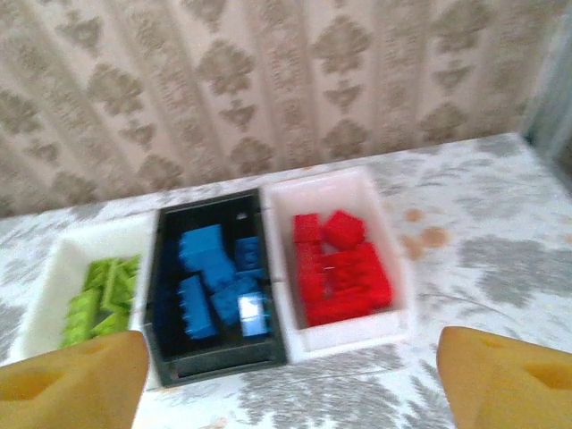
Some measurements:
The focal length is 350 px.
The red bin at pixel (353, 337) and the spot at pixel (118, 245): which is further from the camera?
spot at pixel (118, 245)
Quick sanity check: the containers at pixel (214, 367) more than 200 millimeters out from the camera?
yes
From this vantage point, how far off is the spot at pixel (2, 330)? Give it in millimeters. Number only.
416
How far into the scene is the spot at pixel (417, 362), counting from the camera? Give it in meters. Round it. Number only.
0.32
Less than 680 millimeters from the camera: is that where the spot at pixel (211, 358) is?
yes
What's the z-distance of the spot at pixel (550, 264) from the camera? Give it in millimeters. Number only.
365
